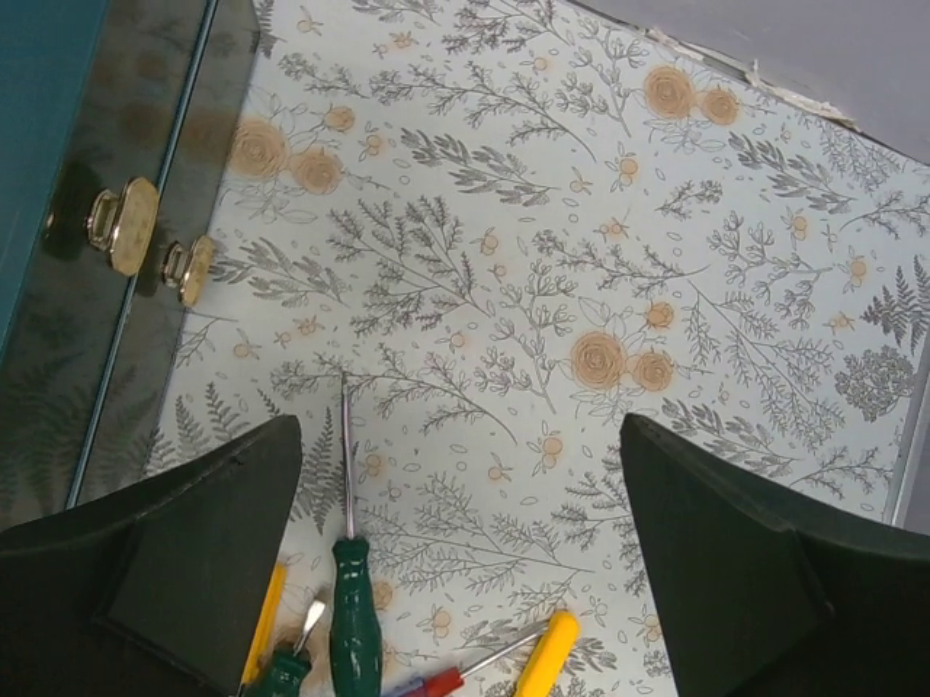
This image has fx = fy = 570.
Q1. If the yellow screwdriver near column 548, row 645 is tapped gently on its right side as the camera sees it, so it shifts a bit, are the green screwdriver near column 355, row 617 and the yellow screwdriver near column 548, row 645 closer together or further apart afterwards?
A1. closer together

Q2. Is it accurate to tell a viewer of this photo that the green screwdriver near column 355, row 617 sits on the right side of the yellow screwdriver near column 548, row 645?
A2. no

